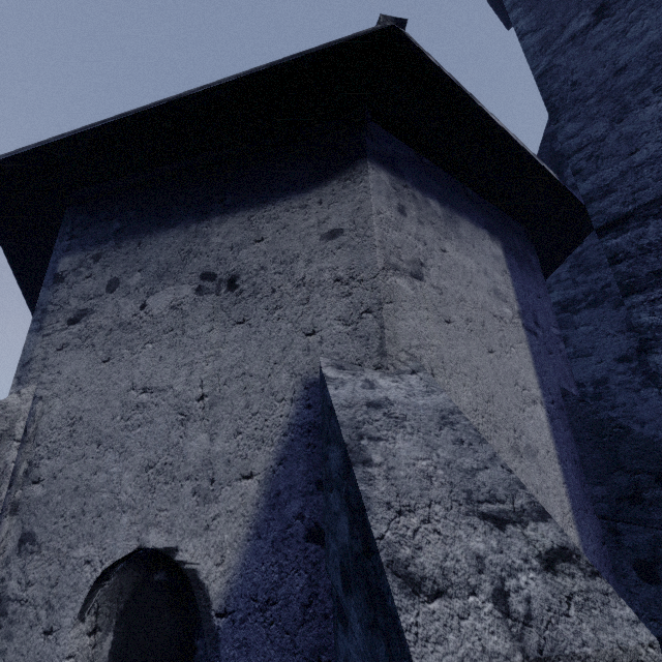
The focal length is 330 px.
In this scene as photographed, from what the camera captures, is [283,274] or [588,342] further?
[588,342]

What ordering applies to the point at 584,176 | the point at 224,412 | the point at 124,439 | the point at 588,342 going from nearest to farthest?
the point at 224,412 → the point at 124,439 → the point at 584,176 → the point at 588,342

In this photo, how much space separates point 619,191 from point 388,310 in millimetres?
2757

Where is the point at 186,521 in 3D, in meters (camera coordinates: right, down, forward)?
(-0.92, 1.22, 2.11)

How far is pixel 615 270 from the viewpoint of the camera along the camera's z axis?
3.05m

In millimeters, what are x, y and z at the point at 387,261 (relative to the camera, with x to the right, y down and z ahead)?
(415, -514, 2436)

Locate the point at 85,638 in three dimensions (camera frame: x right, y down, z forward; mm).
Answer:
(-1570, 1967, 2115)

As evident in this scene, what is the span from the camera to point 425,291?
260cm

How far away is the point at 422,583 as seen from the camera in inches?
38.6

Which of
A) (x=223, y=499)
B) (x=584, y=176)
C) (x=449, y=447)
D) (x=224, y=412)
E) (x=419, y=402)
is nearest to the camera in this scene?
(x=449, y=447)

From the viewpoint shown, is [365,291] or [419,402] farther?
[365,291]

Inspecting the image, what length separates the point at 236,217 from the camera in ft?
9.50

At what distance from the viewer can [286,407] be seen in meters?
2.19

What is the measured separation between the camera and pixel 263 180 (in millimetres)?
2959

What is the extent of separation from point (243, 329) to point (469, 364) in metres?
1.78

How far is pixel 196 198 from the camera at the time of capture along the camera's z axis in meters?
3.12

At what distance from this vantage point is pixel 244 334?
2.46m

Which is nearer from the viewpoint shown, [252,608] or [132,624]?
[252,608]

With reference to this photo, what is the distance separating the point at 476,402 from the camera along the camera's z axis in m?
2.52

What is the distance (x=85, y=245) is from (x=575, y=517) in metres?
5.21

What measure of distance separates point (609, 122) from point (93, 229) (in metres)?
5.31

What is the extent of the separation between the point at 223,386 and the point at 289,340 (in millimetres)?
570

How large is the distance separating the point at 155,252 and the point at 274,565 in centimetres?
267
